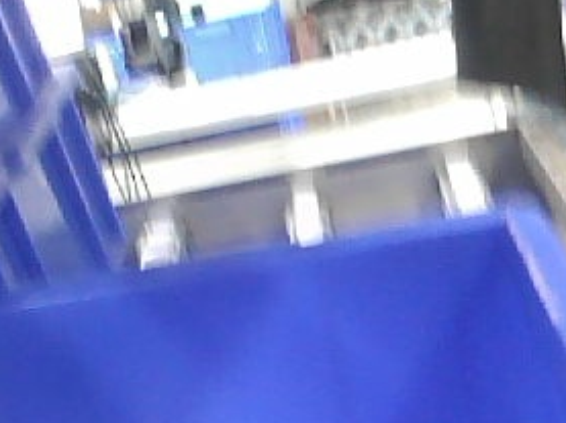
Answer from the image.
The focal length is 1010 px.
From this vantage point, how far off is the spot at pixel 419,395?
roughly 0.528 metres
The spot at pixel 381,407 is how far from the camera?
roughly 0.531 metres
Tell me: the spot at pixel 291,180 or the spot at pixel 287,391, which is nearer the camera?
the spot at pixel 287,391
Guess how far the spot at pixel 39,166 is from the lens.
roughly 0.705 metres
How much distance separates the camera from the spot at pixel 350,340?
roughly 0.516 metres
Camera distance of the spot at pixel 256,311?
roughly 0.510 metres
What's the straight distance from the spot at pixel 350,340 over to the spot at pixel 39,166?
roughly 0.295 metres
